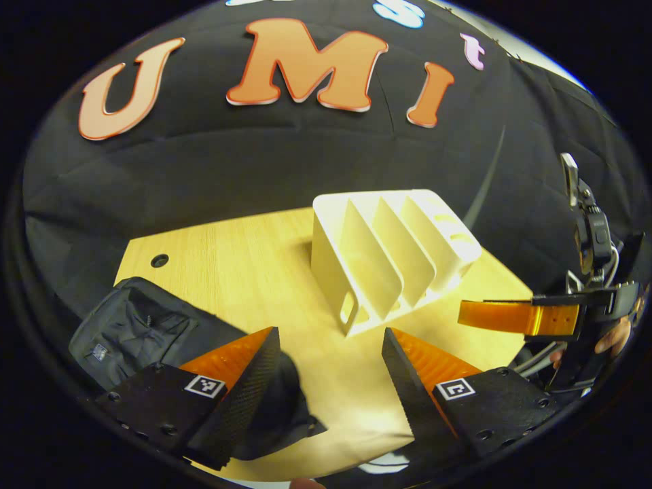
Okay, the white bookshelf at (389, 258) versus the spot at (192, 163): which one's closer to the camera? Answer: white bookshelf at (389, 258)
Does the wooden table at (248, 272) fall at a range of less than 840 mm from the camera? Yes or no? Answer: yes
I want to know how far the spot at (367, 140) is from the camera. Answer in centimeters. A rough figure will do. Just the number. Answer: 59
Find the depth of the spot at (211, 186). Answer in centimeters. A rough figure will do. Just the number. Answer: 52
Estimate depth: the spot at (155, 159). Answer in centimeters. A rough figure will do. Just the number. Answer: 38
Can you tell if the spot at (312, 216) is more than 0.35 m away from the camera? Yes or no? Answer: yes
